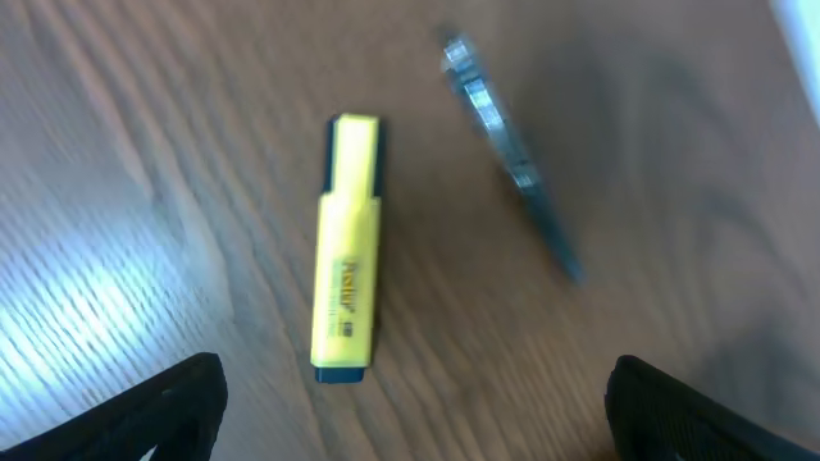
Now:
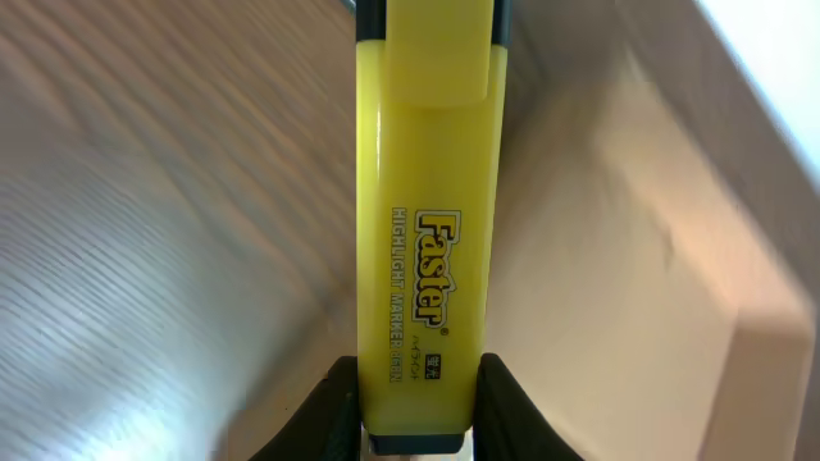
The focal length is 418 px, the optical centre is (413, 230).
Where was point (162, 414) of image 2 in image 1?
out of view
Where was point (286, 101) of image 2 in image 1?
[453, 335]
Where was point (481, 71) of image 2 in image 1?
moved
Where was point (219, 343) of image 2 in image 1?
out of view
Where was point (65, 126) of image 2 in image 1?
[224, 312]
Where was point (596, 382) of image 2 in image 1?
out of view
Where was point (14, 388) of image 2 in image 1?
out of view
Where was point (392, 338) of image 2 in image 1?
moved
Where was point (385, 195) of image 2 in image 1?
moved
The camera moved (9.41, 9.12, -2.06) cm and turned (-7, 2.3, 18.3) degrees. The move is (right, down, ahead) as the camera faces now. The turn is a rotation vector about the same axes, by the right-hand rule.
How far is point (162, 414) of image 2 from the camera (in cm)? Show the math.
In image 1: out of view, so can't triangulate
Depth by eye ≈ 22.9 cm
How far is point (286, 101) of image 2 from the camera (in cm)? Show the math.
In image 1: (453, 335)
Lens distortion: small
Without the rotation = (453, 335) rotated by (7, -2.3, -18.3) degrees = (458, 268)
Parallax in x = 458 - 286 = 172 px
Pixels from centre = 458 - 413 = 45 px
Depth = (focal length · move right - pixels from centre · move ahead) / parallax = (418 · 9.41 - 45 · (-2.06)) / 172 = (3933.38 - (-92.7)) / 172 = 4026.08 / 172 = 23.4 cm
